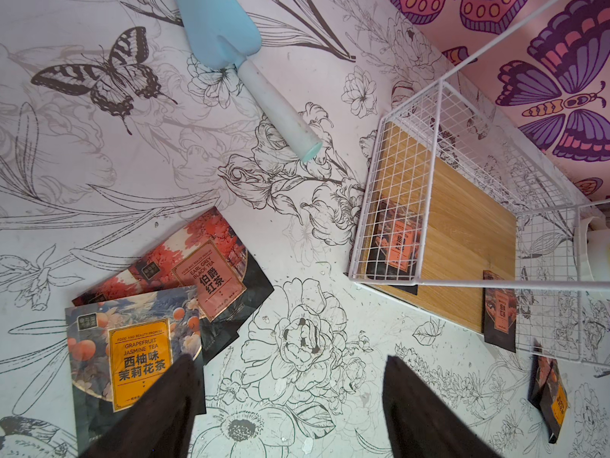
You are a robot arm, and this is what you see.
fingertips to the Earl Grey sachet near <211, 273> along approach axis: 106 millimeters
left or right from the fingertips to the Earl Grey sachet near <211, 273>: left
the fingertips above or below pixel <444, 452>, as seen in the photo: above
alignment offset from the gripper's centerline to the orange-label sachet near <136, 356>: 107 millimeters to the left; 67 millimeters down
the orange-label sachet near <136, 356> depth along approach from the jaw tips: 57 millimeters
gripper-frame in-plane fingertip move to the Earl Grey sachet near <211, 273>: 65 millimeters to the left; 39 millimeters down
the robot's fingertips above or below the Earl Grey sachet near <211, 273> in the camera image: below
